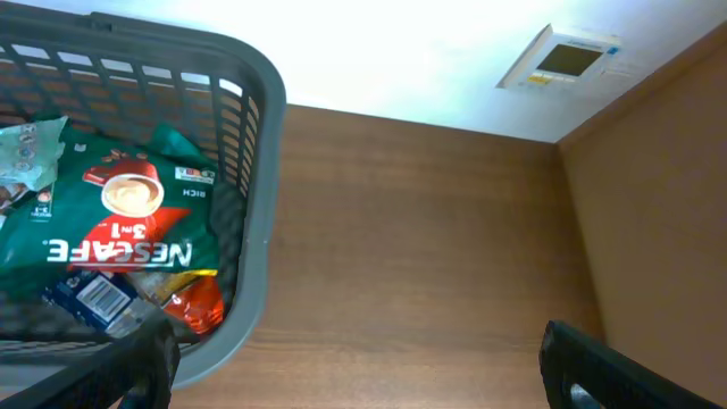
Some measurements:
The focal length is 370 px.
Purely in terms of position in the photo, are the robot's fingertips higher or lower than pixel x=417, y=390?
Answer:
The robot's fingertips are higher in the photo.
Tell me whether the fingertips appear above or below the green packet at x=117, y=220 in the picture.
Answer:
In the picture, the fingertips are below the green packet at x=117, y=220.
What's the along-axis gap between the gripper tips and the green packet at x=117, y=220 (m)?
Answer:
Roughly 0.264 m.
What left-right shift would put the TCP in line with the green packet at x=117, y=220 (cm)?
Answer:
Looks like 25.4 cm to the left.
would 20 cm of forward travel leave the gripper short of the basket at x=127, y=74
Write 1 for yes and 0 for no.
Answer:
1
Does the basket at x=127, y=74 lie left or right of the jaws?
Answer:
Left!
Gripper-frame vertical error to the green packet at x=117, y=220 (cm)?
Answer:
Move the gripper 10.3 cm down.
